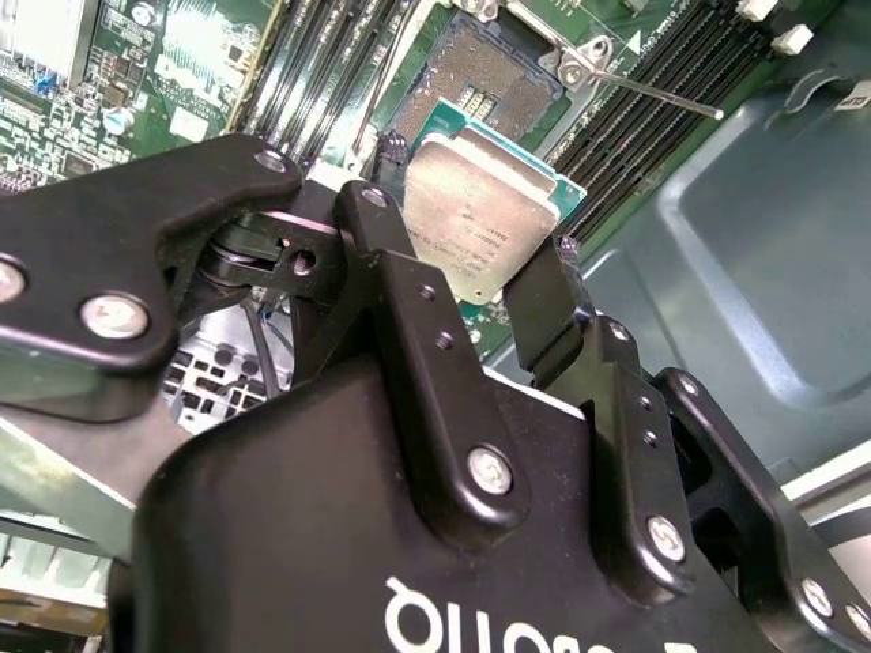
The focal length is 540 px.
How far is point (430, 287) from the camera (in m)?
0.093
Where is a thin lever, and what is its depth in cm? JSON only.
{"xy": [653, 93], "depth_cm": 17.0}
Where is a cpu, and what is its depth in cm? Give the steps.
Location: (477, 225)
Opposite edges: (407, 168), (533, 252)
Size in the image = √((533 - 407)² + (252 - 168)²) = 151 px
Physical size ≈ 4.3 cm
Depth = focal length · physical size / size in the image = 540 · 4.3 / 151 = 15.4 cm
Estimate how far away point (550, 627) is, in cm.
6.3
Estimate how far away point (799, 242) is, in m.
0.175
